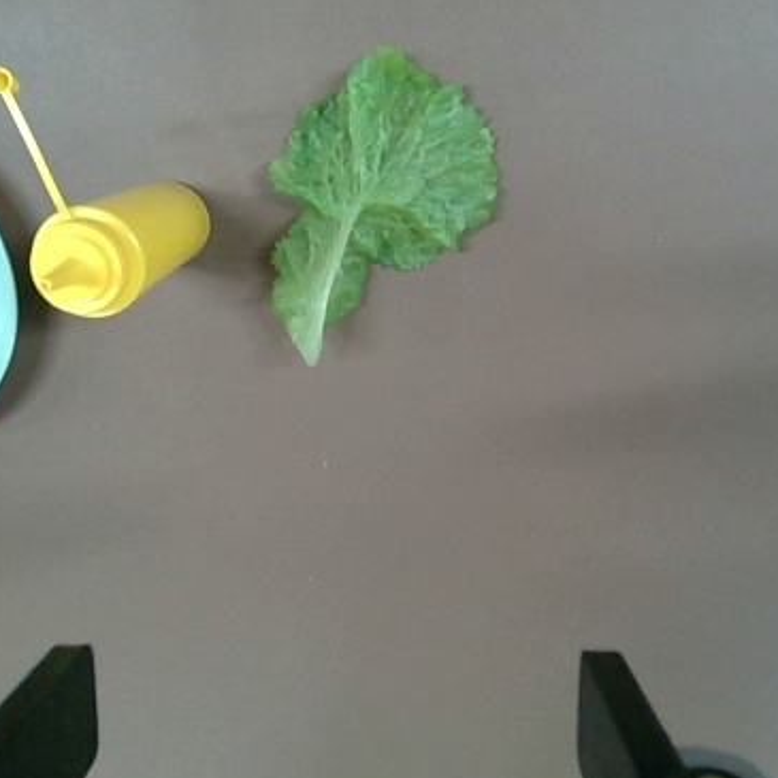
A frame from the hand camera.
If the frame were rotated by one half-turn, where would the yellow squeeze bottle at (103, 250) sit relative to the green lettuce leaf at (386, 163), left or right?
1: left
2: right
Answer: 2
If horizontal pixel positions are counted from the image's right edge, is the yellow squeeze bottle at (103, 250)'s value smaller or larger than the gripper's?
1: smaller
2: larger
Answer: 2
